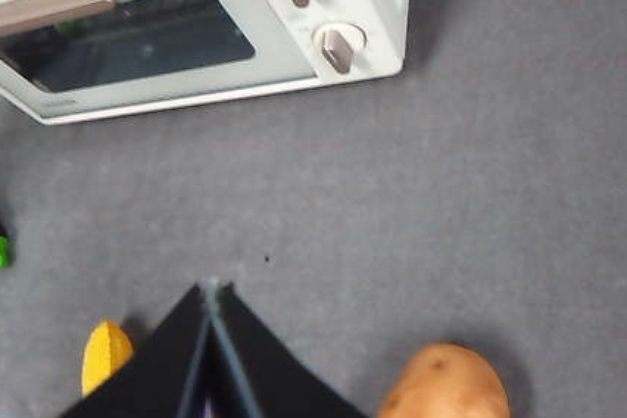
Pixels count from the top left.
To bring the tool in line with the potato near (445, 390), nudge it right.
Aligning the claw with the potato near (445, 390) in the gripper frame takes 0.122 meters to the right and 0.164 meters down.
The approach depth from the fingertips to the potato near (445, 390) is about 0.171 meters.
